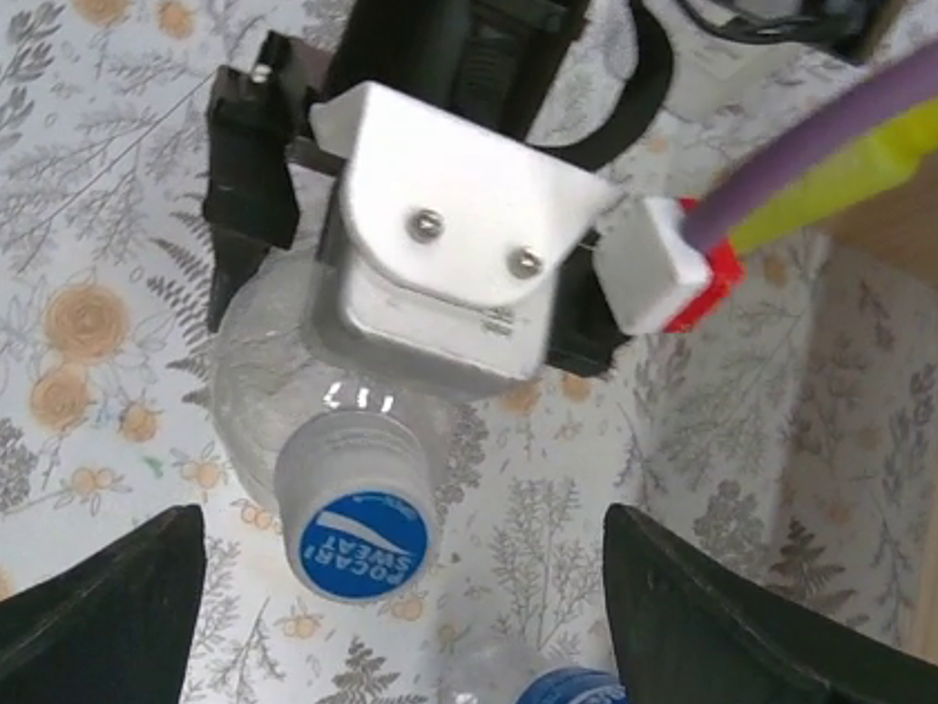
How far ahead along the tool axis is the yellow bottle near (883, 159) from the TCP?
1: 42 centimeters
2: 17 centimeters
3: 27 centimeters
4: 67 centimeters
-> 3: 27 centimeters
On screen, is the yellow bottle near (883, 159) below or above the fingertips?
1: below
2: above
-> 2: above
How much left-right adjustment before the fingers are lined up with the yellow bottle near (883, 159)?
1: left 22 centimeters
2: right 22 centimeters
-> 2: right 22 centimeters
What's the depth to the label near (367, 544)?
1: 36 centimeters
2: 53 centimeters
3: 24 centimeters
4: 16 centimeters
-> 4: 16 centimeters
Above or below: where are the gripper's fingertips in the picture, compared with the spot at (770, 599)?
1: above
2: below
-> 1: above
